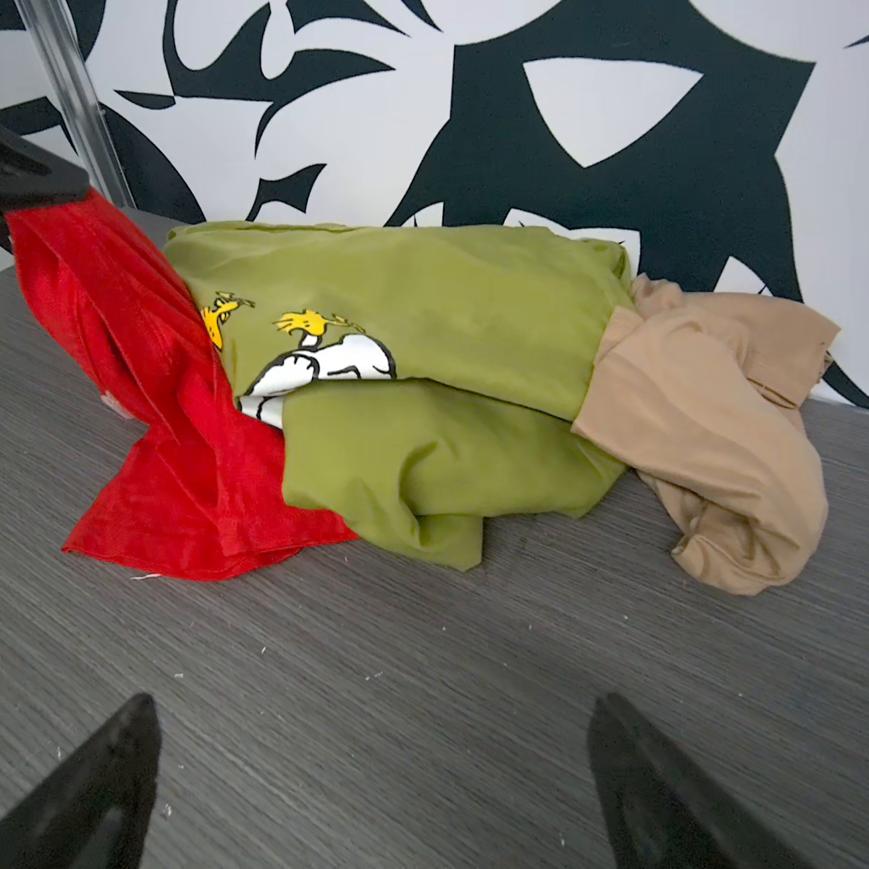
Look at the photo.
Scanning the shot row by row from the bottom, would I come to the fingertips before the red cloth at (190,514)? yes
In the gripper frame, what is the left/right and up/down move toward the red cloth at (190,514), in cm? left 11.6cm and down 9.0cm
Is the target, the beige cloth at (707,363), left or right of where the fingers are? right
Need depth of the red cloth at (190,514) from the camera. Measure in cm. 30.4cm
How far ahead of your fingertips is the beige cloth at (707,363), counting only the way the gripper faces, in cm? 20.1cm
